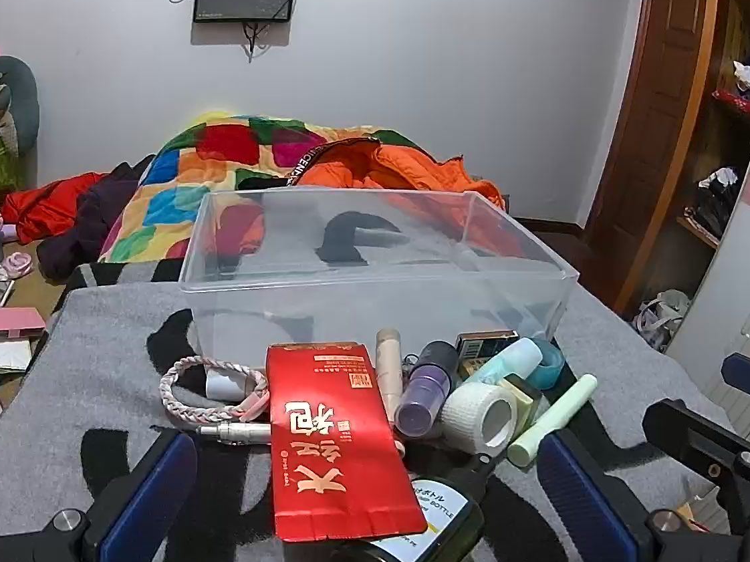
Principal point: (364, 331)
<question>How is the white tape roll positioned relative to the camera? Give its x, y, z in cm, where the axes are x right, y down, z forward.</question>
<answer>5.7, 4.9, 19.6</answer>
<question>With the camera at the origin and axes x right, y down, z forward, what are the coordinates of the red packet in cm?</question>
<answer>-1.5, 5.4, 17.3</answer>
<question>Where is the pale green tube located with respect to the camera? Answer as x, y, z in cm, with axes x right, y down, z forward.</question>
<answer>11.0, 6.3, 22.4</answer>
